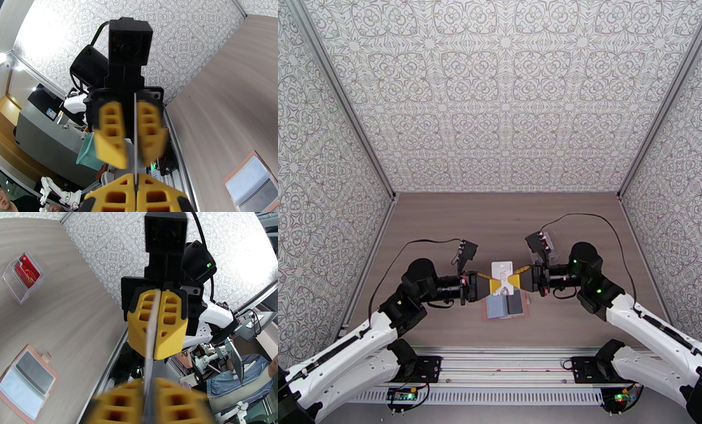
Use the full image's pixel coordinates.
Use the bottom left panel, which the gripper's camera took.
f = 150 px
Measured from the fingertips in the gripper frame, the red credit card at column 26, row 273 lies 12.3 in left, 2.3 in up and 9.4 in forward.
